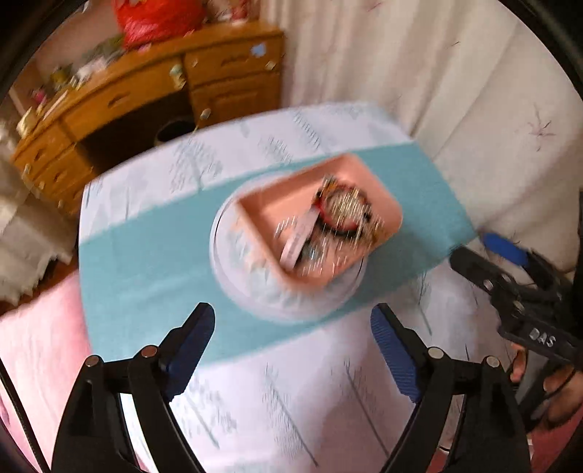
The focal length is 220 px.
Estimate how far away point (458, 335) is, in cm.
24.7
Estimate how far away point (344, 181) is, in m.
0.320
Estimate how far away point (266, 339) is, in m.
0.234
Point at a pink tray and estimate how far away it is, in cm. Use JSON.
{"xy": [286, 197], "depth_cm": 29.5}
